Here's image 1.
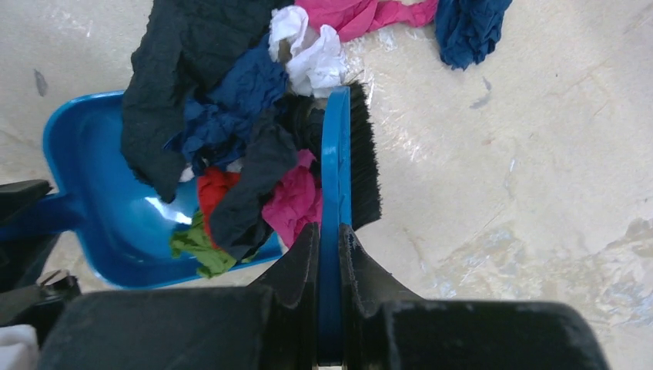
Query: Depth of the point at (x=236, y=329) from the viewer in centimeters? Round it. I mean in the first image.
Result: Roughly 3 cm from the viewpoint.
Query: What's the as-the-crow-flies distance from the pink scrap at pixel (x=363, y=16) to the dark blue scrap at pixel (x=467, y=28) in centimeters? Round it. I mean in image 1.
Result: Straight line: 6 cm.
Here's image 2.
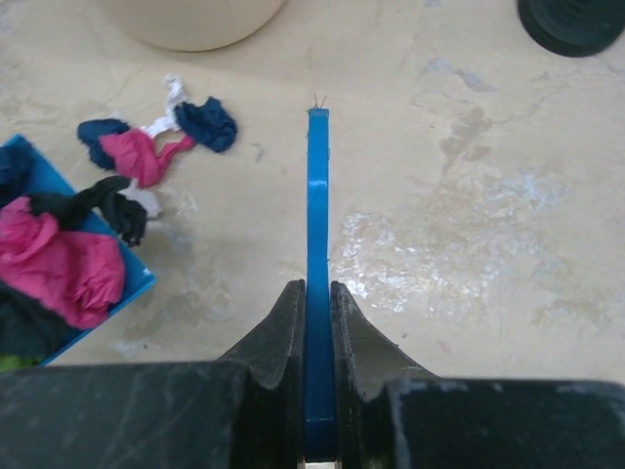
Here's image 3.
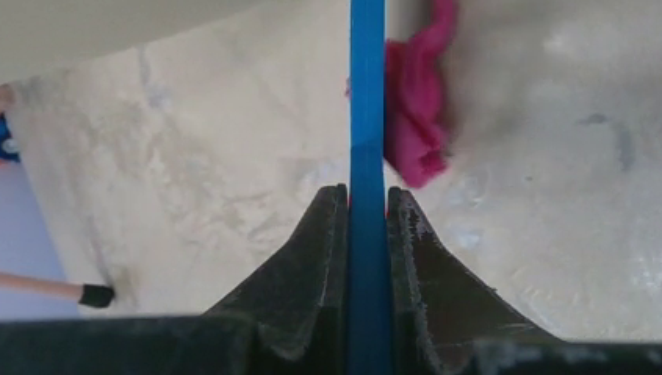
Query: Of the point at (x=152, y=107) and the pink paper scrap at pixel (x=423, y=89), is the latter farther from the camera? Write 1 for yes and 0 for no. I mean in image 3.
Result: 0
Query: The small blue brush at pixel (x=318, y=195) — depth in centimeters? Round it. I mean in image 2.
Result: It's 15 cm away.
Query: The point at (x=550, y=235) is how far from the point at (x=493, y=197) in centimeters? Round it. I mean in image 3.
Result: It's about 2 cm.
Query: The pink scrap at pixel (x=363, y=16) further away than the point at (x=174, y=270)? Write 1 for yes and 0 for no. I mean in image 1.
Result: 0
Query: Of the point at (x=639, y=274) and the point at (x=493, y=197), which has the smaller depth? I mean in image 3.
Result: Looks like the point at (x=639, y=274).
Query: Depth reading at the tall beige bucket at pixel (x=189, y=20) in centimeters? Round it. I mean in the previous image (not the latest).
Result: About 41 cm.
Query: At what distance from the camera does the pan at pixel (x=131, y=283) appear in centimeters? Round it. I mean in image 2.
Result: I'd estimate 25 cm.
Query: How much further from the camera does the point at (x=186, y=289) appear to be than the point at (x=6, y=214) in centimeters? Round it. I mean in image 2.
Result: The point at (x=186, y=289) sits 16 cm further back.
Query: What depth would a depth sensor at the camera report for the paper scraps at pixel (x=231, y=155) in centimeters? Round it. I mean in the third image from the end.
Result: 18 cm or so.
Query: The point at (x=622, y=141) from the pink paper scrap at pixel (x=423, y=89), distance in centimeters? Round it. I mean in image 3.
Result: Approximately 6 cm.
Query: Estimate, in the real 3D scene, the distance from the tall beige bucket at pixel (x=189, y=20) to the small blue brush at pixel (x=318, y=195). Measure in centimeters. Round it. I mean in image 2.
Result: Around 34 cm.
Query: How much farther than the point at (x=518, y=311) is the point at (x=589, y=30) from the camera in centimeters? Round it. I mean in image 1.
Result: Something like 18 cm.
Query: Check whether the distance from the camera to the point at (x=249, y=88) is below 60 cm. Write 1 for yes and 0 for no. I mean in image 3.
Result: 1
